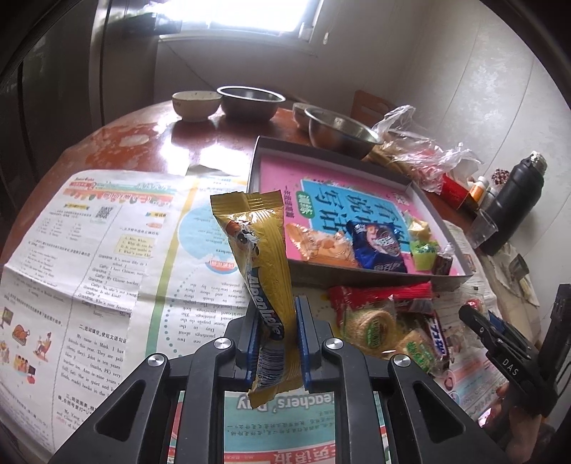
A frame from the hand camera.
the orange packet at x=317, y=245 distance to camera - 0.170 meters
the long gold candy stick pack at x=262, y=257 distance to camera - 0.100 meters
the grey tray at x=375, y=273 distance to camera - 0.172 meters
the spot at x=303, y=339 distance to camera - 0.082 meters
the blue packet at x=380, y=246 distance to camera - 0.203 meters
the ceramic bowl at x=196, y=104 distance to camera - 0.347 meters
